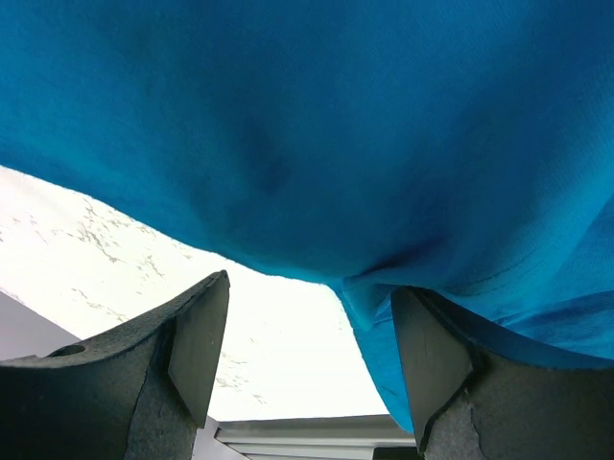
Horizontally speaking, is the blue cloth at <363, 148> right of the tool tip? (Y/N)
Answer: Y
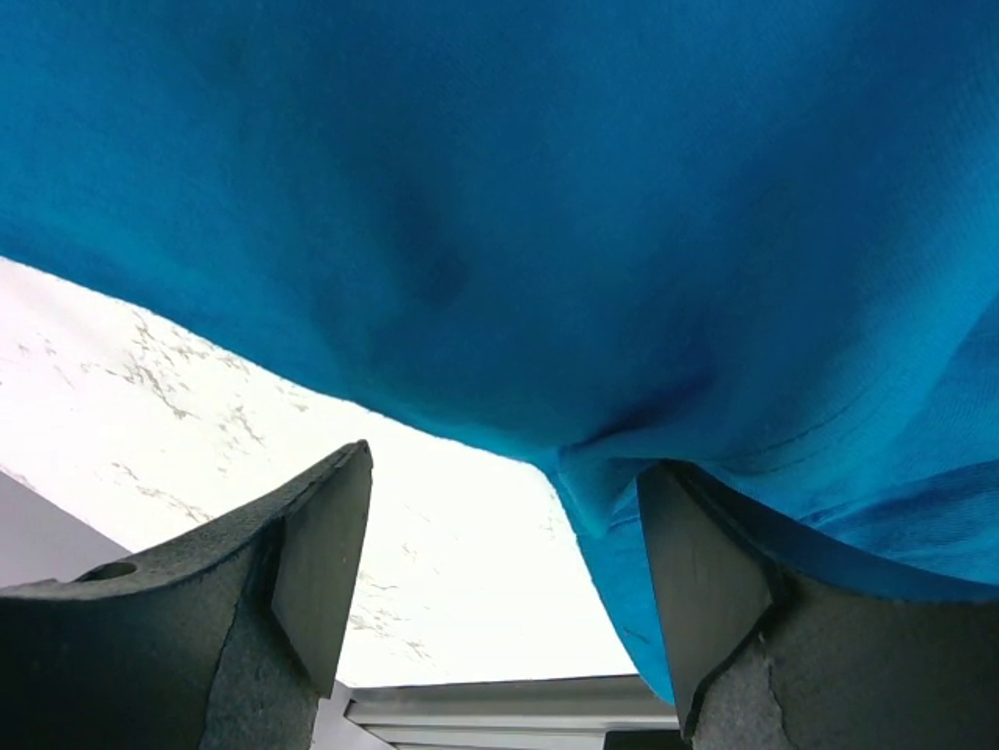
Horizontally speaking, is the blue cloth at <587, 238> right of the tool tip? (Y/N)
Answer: Y
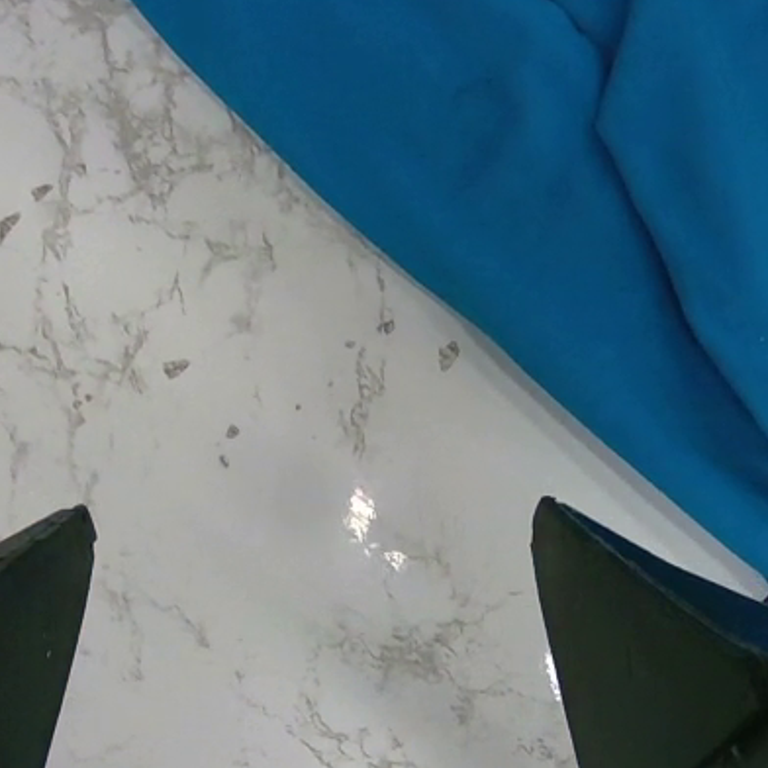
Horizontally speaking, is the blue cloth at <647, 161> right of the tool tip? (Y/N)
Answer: Y
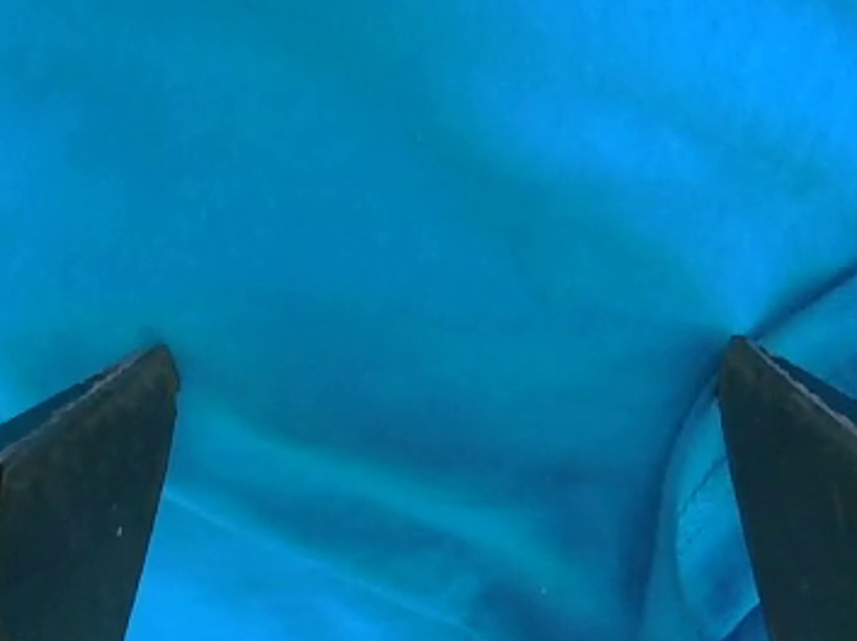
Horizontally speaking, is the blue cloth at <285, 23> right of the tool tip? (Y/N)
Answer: N
